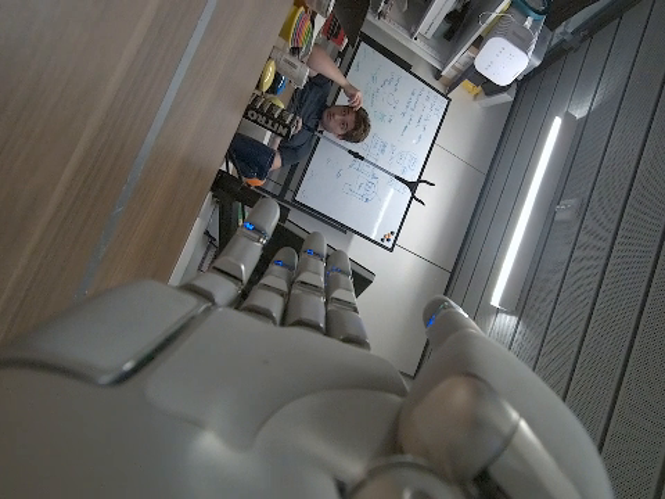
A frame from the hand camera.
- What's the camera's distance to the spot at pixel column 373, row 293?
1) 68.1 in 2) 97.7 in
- 2)
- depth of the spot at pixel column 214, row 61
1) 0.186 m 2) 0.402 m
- 2)
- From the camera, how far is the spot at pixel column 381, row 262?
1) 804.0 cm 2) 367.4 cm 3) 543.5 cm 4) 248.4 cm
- 4)
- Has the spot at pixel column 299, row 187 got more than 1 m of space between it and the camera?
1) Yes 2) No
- 1)
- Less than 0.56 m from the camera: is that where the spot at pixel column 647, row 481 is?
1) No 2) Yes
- 1)
